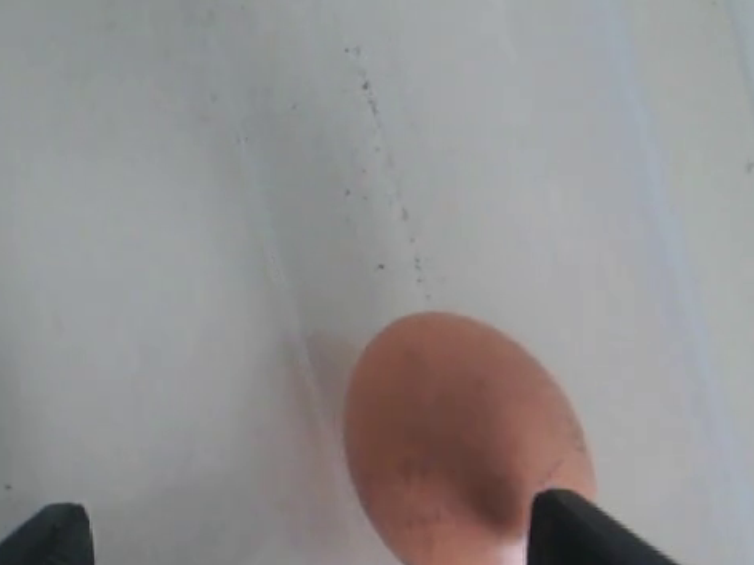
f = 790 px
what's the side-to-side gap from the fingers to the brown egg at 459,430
right: 24 millimetres
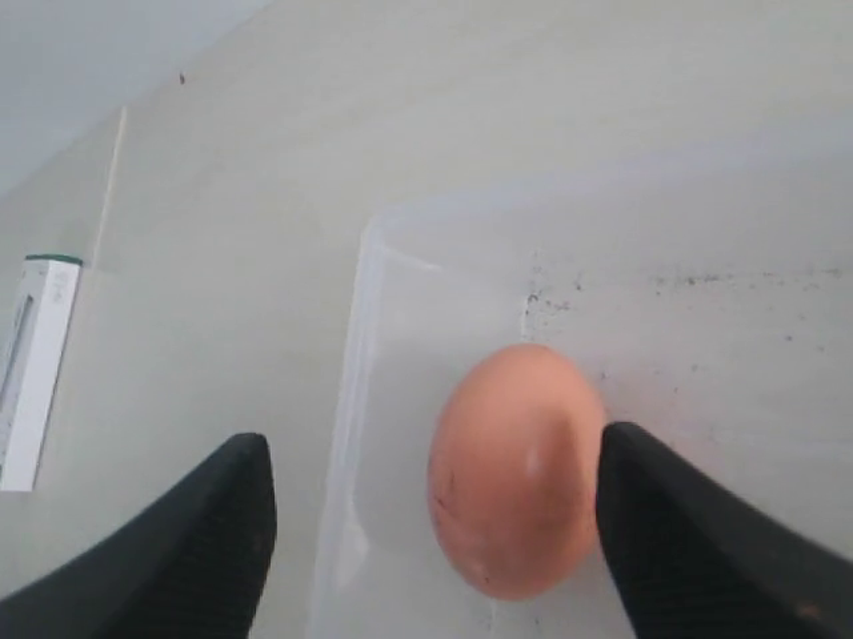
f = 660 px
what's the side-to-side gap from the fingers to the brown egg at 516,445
right: 18 millimetres
